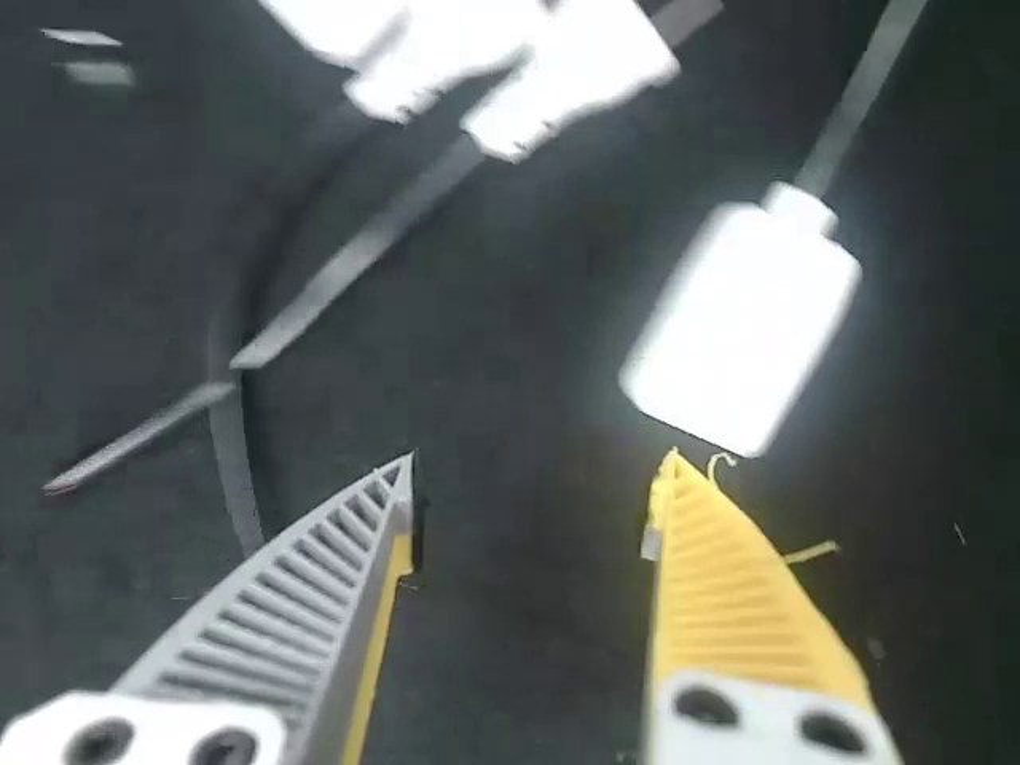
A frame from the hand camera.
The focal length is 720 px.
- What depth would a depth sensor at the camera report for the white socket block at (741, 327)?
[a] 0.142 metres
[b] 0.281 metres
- a
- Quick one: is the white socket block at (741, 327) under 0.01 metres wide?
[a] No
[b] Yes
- a
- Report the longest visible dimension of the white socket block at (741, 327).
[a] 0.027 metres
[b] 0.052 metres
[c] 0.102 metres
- b
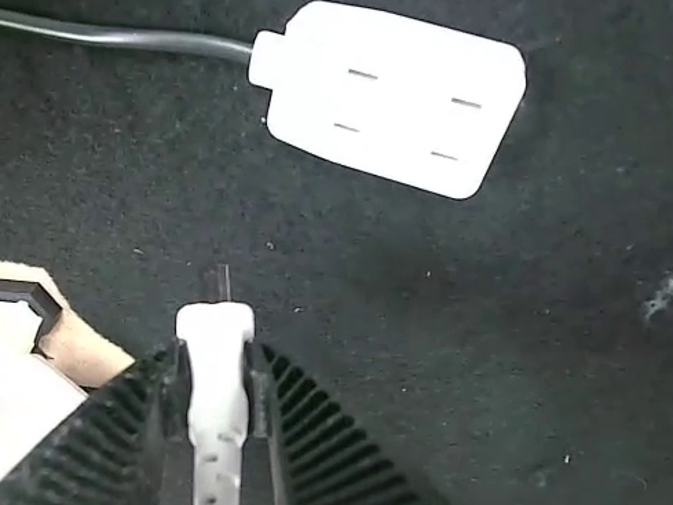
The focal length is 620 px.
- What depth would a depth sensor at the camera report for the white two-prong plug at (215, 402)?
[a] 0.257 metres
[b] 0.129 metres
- b
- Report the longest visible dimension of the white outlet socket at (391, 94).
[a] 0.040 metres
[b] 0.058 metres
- b
